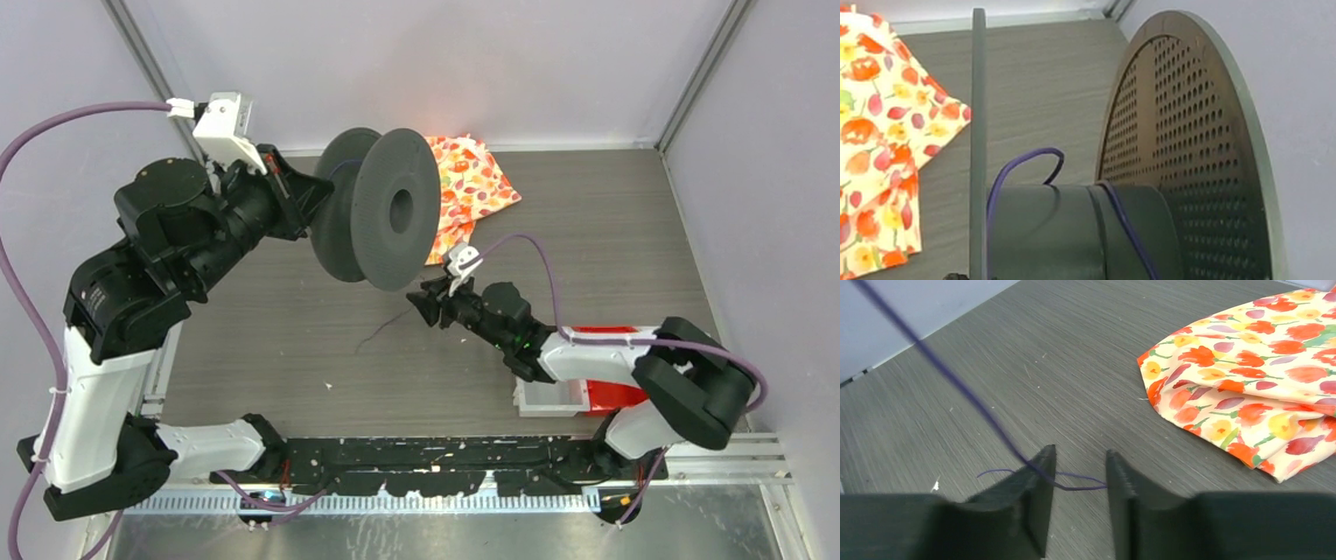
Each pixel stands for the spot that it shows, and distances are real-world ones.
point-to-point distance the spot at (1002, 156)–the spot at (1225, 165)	67.1cm.
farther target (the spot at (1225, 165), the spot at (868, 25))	The spot at (868, 25).
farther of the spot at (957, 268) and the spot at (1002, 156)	The spot at (1002, 156).
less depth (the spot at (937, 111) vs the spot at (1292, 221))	The spot at (937, 111).
